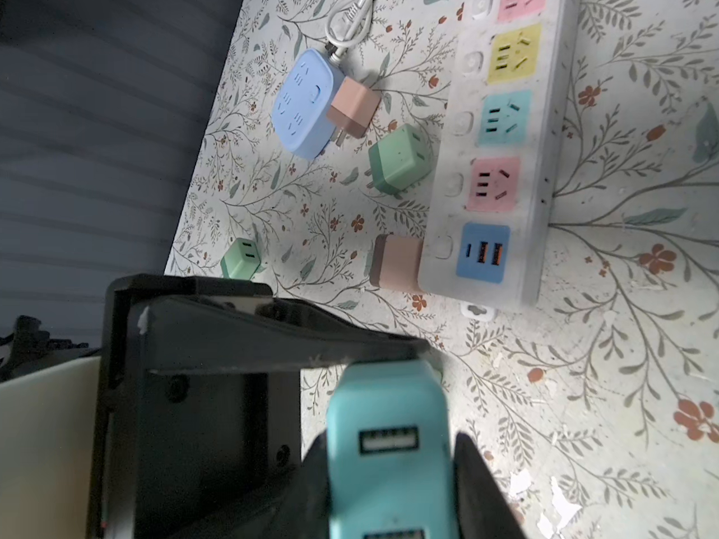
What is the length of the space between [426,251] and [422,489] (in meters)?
0.201

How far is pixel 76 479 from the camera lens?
0.417 ft

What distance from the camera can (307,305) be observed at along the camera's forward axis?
0.520 ft

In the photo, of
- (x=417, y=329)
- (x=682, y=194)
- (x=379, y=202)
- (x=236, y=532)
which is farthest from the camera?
(x=379, y=202)

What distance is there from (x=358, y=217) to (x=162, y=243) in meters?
0.512

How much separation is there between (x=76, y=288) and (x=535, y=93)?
75.0 cm

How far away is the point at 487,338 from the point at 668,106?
0.171 metres

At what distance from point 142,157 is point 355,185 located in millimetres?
475

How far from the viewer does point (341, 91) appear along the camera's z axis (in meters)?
0.370

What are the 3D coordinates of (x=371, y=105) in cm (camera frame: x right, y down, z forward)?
(1.3, -15.2, 36.1)

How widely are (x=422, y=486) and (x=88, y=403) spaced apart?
0.112m

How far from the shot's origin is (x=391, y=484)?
0.257 feet

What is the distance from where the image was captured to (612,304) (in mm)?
205

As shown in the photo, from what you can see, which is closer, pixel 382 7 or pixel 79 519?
pixel 79 519

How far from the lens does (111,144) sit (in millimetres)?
641

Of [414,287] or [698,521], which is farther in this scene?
[414,287]

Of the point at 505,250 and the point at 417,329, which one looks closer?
the point at 505,250

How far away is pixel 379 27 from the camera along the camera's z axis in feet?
1.254

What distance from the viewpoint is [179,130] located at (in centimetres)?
69.0

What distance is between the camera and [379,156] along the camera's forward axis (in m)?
0.320

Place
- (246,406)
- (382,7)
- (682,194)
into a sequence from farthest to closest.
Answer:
(382,7) > (682,194) > (246,406)

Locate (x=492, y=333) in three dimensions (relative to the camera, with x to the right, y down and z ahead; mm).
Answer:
(93, 41, 257)

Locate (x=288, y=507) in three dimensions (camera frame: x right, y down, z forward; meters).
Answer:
(-0.012, 0.040, 0.074)
